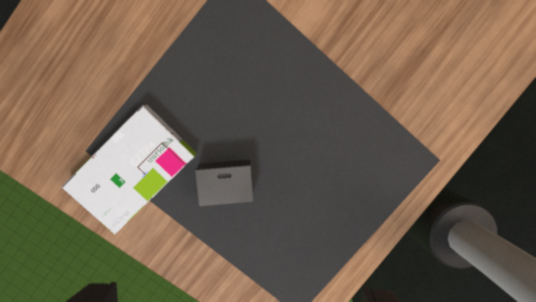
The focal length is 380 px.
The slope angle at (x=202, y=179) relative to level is 0°.
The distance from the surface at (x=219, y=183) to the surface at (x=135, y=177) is 10.0 cm.
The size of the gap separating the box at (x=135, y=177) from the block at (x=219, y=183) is 1.1 cm.
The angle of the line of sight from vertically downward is 10°.
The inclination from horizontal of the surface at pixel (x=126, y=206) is 0°.
